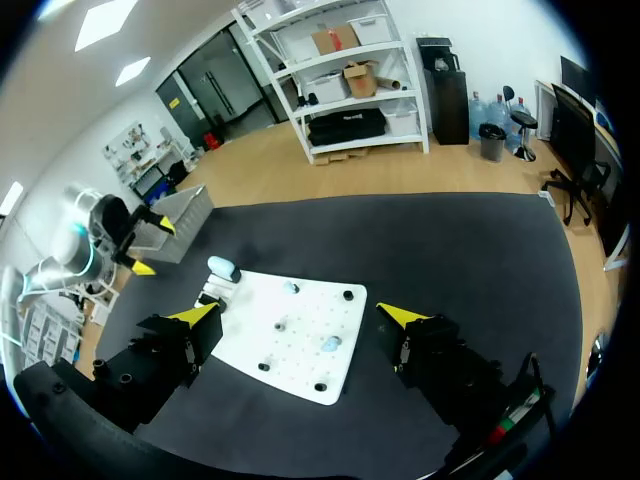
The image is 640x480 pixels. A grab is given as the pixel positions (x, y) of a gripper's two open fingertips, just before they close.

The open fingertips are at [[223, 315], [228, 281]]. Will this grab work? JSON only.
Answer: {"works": false, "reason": "finger_hits_object"}

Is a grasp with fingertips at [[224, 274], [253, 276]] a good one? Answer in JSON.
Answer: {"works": false, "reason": "finger_hits_object"}

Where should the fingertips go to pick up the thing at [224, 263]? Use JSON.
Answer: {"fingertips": [[221, 283], [233, 261]]}

